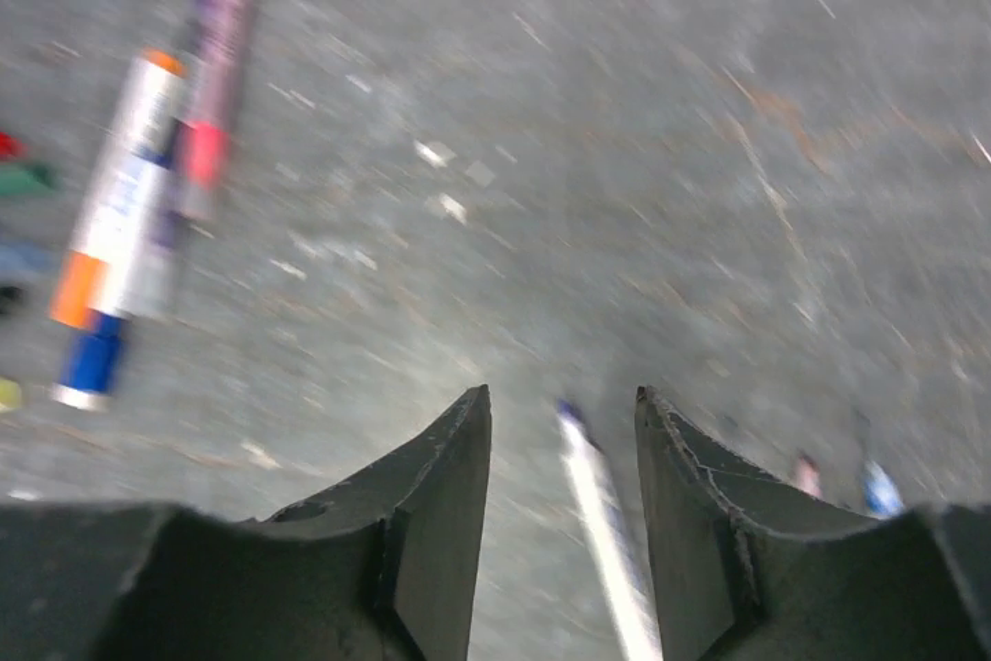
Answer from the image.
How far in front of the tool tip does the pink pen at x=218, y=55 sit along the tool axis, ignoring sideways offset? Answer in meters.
~0.178m
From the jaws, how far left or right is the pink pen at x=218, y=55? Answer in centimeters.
left by 15.4cm
